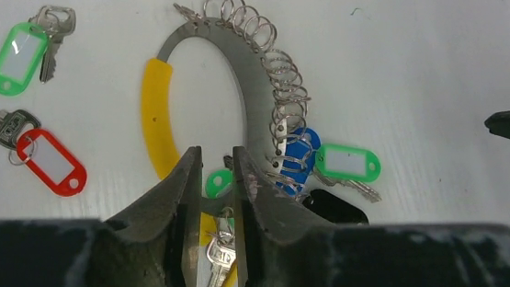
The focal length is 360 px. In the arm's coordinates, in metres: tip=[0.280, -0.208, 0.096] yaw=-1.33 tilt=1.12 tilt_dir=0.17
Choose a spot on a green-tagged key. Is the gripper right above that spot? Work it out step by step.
Green-tagged key: at (17, 63)
Going straight down, the gripper lands at: (198, 168)
Error right in the image ≈ -0.114 m
Error up in the image ≈ 0.064 m
Image right, in the arm's axes = (cos(yaw), sin(yaw)) = (cos(-1.33), sin(-1.33)) = (0.238, -0.971)
Image up, in the arm's axes = (-sin(yaw), cos(yaw)) = (0.971, 0.238)
Move = error right · image right + error up · image up = -0.114 · (0.238, -0.971) + 0.064 · (0.971, 0.238) = (0.035, 0.126) m
Goal = tip + move = (0.280, -0.208) + (0.035, 0.126) = (0.315, -0.082) m
Distance to move = √(0.035² + 0.126²) = 0.131 m
Lined up (within 0.02 m)? 0.131 ≥ 0.02, so no
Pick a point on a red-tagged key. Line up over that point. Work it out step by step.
Red-tagged key: at (51, 161)
Going straight down, the gripper lands at: (198, 168)
Error right in the image ≈ -0.090 m
Error up in the image ≈ 0.004 m
Image right, in the arm's axes = (cos(yaw), sin(yaw)) = (cos(-1.33), sin(-1.33)) = (0.238, -0.971)
Image up, in the arm's axes = (-sin(yaw), cos(yaw)) = (0.971, 0.238)
Move = error right · image right + error up · image up = -0.090 · (0.238, -0.971) + 0.004 · (0.971, 0.238) = (-0.018, 0.088) m
Goal = tip + move = (0.280, -0.208) + (-0.018, 0.088) = (0.262, -0.120) m
Distance to move = √((-0.018)² + 0.088²) = 0.090 m
Lined up to begin with (within 0.02 m)? 0.090 ≥ 0.02, so no
